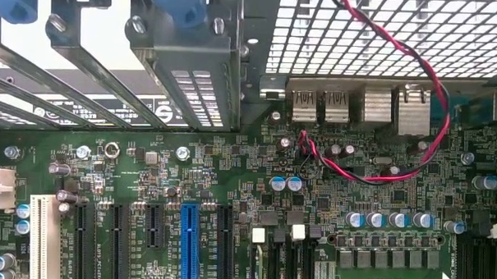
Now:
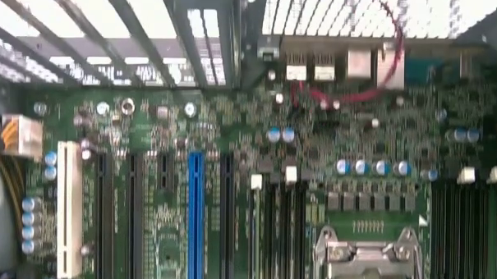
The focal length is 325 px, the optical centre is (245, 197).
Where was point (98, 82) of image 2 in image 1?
[78, 122]
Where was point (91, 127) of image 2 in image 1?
[70, 173]
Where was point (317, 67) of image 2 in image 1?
[328, 109]
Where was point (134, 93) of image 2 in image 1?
[119, 134]
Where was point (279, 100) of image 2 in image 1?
[284, 144]
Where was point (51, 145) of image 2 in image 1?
[24, 194]
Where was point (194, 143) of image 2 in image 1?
[187, 191]
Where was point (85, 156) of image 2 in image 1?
[62, 208]
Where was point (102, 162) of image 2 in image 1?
[82, 215]
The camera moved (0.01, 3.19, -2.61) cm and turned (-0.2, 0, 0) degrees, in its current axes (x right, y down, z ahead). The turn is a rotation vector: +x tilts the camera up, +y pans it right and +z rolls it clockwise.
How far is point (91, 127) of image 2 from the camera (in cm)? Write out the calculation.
In image 1: (70, 173)
Lens distortion: small
Corrected for the turn = (70, 173) rotated by (0.2, 0, 0) degrees = (70, 172)
Shift in y = 172 - 127 = 45 px
Pixels from centre = 172 - 197 = -25 px
Depth = (focal length × move down - pixels from centre × move ahead) / shift = (325 × 3.19 - (-25) × (-2.61)) / 45 = (1036.75 - 65.25) / 45 = 971.5 / 45 = 21.6 cm
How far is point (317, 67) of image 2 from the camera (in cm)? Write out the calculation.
In image 1: (328, 109)
Lens distortion: small
Corrected for the turn = (328, 109) rotated by (0.2, 0, 0) degrees = (328, 108)
Shift in y = 108 - 67 = 41 px
Pixels from centre = 108 - 197 = -89 px
Depth = (focal length × move down - pixels from centre × move ahead) / shift = (325 × 3.19 - (-89) × (-2.61)) / 41 = (1036.75 - 232.29) / 41 = 804.46 / 41 = 19.6 cm
